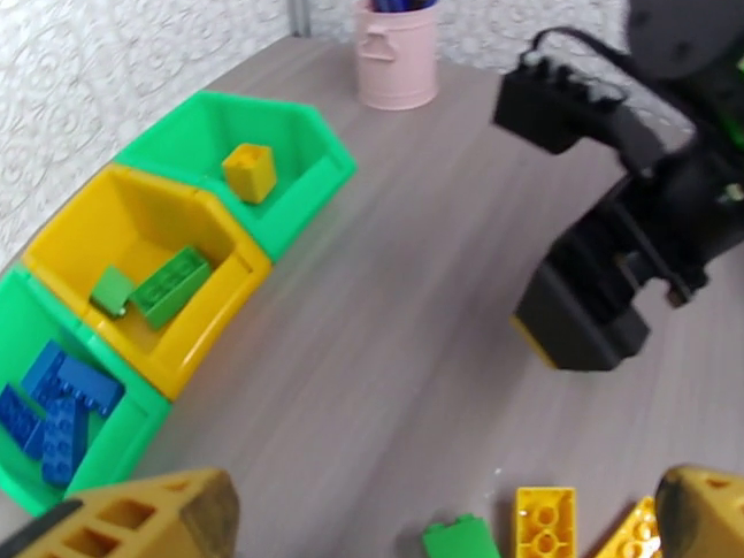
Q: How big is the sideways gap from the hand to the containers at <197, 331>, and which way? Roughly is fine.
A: That's 15 centimeters to the left.
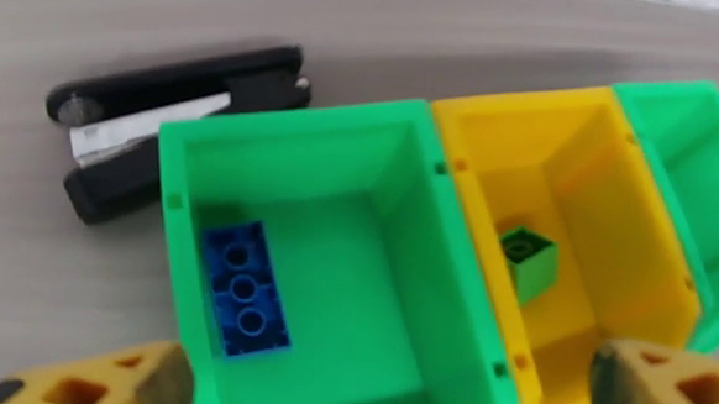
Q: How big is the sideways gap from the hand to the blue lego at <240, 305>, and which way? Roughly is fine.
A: That's 7 centimeters to the left.
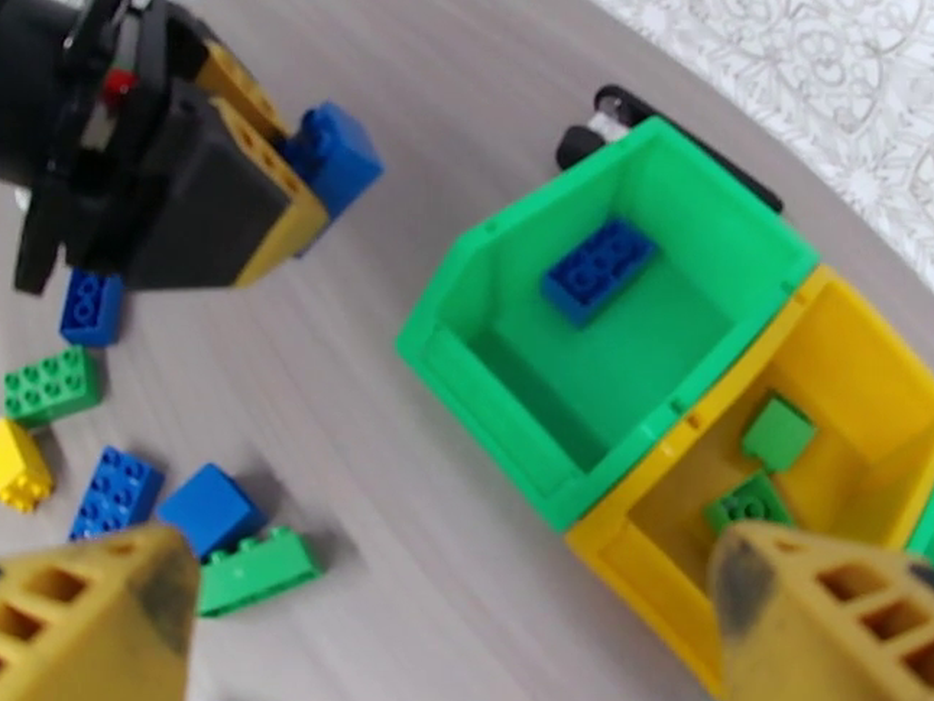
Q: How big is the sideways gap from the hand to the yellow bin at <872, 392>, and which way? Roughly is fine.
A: That's 22 centimeters to the right.
